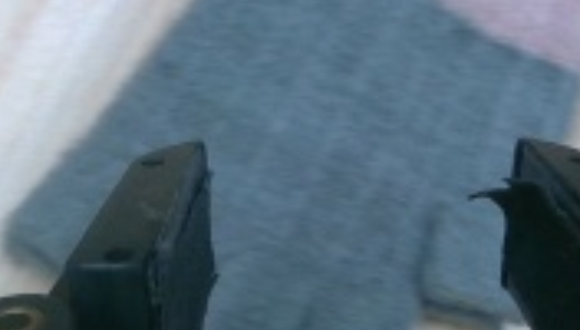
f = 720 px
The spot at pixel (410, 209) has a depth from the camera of 17.9 cm.
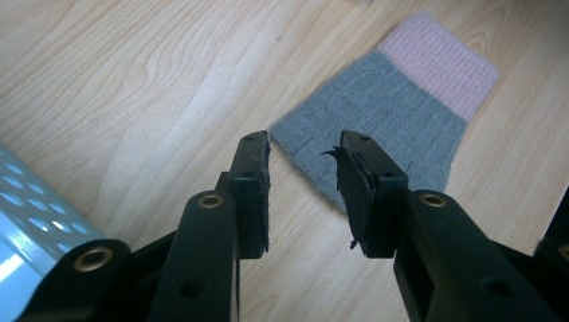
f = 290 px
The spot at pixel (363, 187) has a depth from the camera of 8.7 cm.
